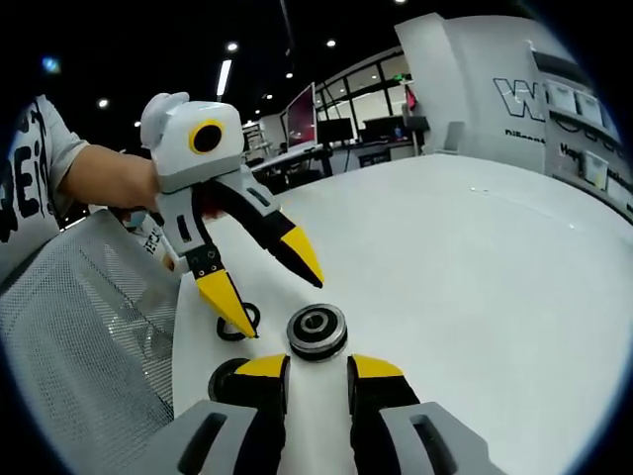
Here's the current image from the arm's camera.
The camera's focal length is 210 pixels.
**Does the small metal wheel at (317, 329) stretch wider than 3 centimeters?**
yes

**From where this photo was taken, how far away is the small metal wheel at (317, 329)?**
I'd estimate 133 millimeters.

